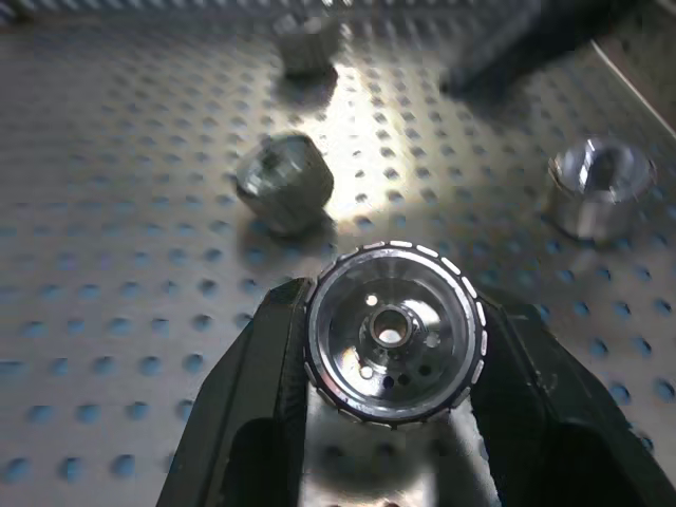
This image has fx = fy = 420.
Work out how far the roller @ [393, 333] is from the camera's viewpoint. (in metres)
=> 0.096m
What margin of depth does the surface at [121, 73] have over the surface at [443, 158] in metres?
=> 0.058m
If I'm looking through this camera, how far away is the surface at [334, 125] in metres?
=> 0.223m
The surface at [121, 73] to the roller @ [393, 333], how far in metres?
=> 0.258m
